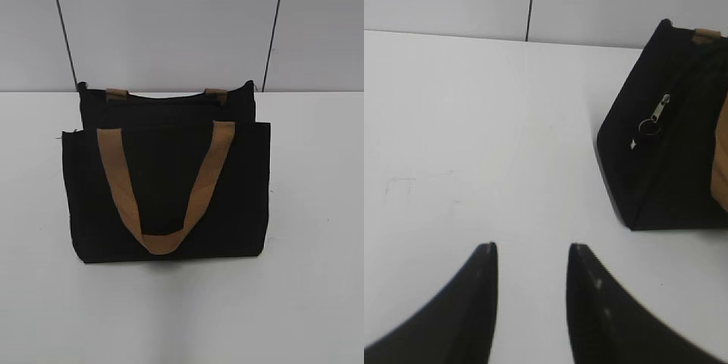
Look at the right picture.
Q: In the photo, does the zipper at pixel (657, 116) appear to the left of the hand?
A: No.
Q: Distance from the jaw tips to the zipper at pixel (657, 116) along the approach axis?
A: 25 centimeters.
